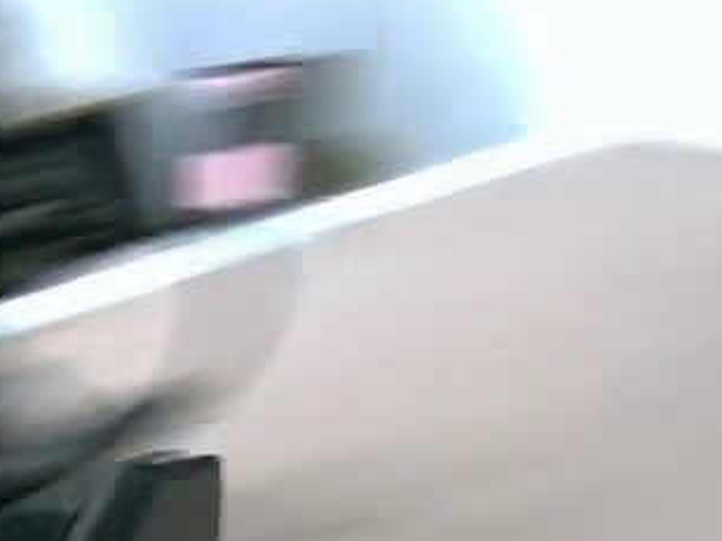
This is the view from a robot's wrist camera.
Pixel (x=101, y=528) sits 7 cm from the camera.
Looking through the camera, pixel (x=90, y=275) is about 80 cm away.
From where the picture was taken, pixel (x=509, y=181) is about 85 cm away.
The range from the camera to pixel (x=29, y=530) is 7 cm.
